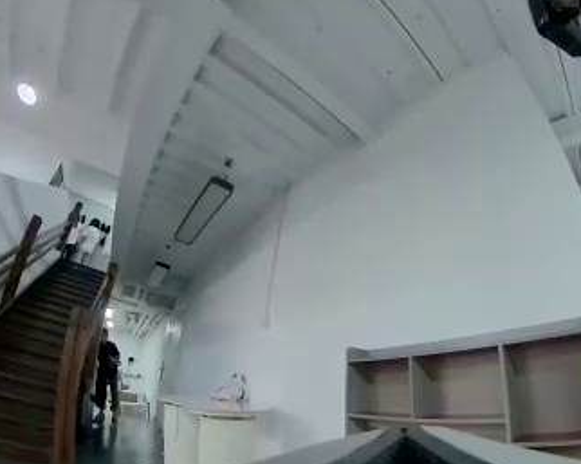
<question>Relative to the surface at (x=358, y=340), how far back does the surface at (x=215, y=405) sit? Tell me briefly.</question>
<answer>Estimated 24.6 inches.</answer>
<question>Depth check: which is nearer the camera, the surface at (x=417, y=315) or the surface at (x=392, y=186)? Tell me briefly.</question>
<answer>The closer one is the surface at (x=417, y=315).</answer>
<question>Which is nearer to the camera, would you say: the surface at (x=423, y=340) or the surface at (x=208, y=268)? Tell me briefly.</question>
<answer>It's the surface at (x=423, y=340).</answer>
<question>I'd like to know the distance between the surface at (x=392, y=186) and the surface at (x=423, y=340). Tell me briefly.</question>
<answer>Estimated: 33.5 inches.</answer>
<question>How much distance separates the camera from the surface at (x=482, y=224)? Tell me briefly.</question>
<answer>I'd estimate 33.9 inches.</answer>
